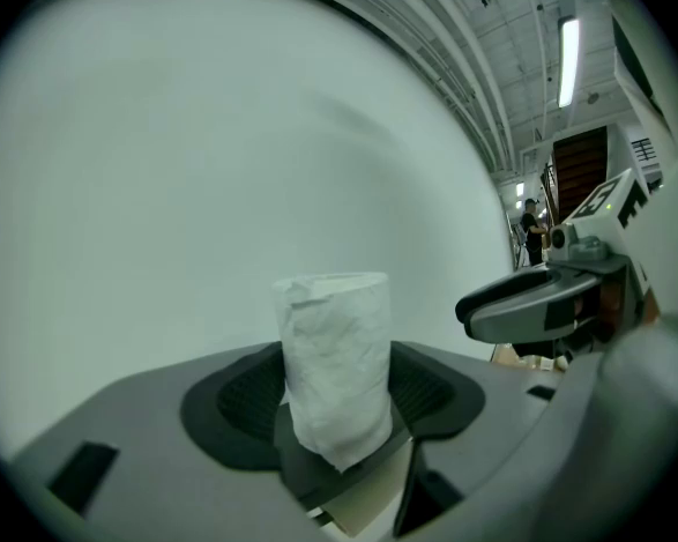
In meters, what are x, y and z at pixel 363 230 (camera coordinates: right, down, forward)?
(0.029, -0.048, 0.203)

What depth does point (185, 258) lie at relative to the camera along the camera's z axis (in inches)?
3.96

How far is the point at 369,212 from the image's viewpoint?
213 mm

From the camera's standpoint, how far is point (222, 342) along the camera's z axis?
11.1cm

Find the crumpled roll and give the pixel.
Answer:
(334, 358)

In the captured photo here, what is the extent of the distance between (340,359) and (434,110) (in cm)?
110.0

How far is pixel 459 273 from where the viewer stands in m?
0.389

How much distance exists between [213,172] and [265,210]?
56 mm

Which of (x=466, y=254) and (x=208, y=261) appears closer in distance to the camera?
(x=208, y=261)

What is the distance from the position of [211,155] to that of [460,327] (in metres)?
0.541

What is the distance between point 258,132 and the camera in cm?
13.5

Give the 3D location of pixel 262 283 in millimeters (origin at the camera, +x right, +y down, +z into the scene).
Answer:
(-61, 11, 133)

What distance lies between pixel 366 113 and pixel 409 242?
24.6cm

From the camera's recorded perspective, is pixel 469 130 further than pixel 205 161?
Yes

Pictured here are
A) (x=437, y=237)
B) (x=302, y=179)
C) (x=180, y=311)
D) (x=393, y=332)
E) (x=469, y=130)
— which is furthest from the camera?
(x=469, y=130)

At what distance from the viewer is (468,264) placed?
0.451 metres

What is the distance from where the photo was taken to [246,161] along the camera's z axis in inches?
5.07

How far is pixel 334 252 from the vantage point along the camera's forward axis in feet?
0.579
